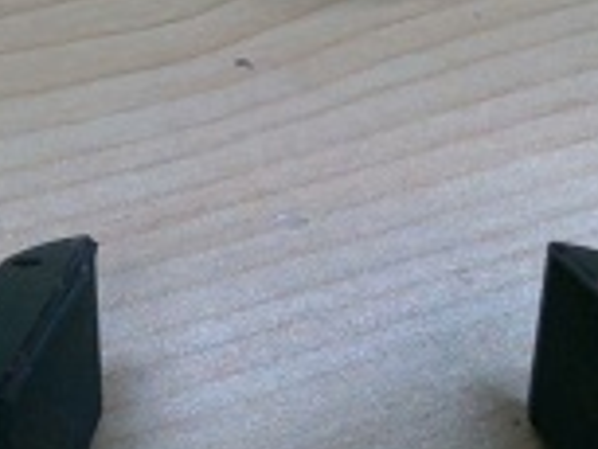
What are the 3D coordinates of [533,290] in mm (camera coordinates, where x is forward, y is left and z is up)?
(118, -32, -9)

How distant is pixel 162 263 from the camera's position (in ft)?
0.379

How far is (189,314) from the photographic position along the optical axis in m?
0.112

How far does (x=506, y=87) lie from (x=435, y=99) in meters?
0.012

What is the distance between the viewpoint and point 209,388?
10.6 centimetres

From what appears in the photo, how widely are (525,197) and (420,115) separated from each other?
2.1 centimetres

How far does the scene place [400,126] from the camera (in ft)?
0.433

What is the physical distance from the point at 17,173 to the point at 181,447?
4.8 cm

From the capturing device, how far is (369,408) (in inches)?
4.21

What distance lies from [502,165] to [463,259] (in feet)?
0.060

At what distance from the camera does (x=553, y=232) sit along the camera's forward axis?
0.124m

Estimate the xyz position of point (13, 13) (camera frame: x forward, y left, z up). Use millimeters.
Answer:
(139, 48, 35)

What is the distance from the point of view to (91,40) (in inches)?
5.38

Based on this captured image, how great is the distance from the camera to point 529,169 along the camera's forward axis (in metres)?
0.129

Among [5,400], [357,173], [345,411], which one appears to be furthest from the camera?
[357,173]

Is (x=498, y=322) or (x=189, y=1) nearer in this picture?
(x=498, y=322)

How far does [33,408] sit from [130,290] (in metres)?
0.045

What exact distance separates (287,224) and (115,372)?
0.032 meters

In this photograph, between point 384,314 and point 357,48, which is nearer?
point 384,314

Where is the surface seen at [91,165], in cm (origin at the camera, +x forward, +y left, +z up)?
(12.3, 3.1, 0.9)

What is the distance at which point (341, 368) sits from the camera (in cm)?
11.0

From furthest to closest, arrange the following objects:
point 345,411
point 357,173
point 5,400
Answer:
point 357,173
point 345,411
point 5,400

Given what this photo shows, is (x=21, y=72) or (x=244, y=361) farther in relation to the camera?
(x=21, y=72)
